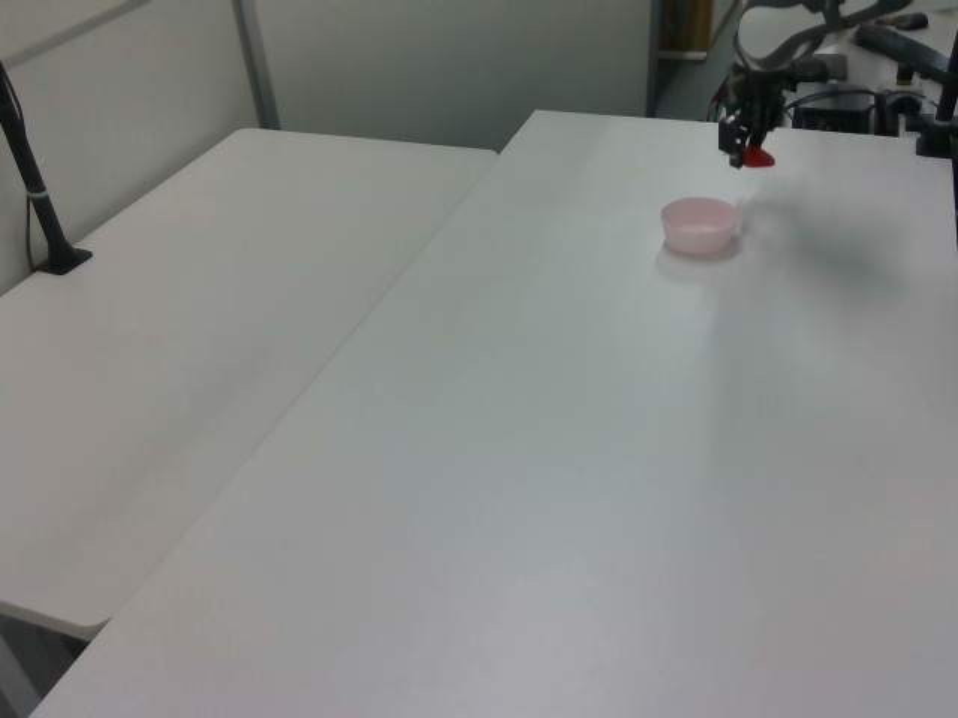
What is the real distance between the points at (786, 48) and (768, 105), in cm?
25.8
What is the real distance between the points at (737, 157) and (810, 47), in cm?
27.1
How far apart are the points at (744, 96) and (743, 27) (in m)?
0.189
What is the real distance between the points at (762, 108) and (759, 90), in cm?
6.1
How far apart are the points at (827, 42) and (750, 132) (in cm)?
22.1
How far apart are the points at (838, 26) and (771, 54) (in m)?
0.102
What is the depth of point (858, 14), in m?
1.094
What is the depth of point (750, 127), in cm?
143.0
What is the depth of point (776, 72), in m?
1.371
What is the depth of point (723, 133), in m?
1.429
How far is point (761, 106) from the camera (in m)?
1.429
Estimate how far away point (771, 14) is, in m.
1.179
